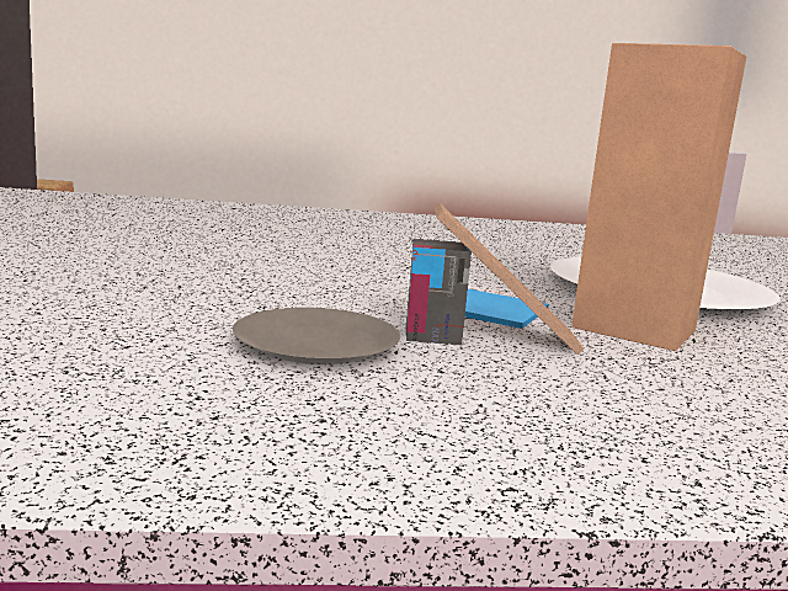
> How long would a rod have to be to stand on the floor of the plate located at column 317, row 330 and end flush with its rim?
0.9 cm.
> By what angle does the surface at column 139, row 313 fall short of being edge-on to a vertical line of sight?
90 deg.
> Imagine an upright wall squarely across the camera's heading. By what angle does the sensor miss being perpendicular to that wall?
76 deg.
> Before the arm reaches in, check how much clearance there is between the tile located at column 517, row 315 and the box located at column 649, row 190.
3.6 cm.
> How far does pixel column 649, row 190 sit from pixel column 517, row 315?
16.1 cm.
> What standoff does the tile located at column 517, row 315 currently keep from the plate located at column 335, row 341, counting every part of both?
9.6 cm.
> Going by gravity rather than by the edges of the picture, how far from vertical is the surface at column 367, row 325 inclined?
61 deg.
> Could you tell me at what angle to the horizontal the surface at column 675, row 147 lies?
90 deg.
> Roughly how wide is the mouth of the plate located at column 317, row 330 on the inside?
12.7 cm.
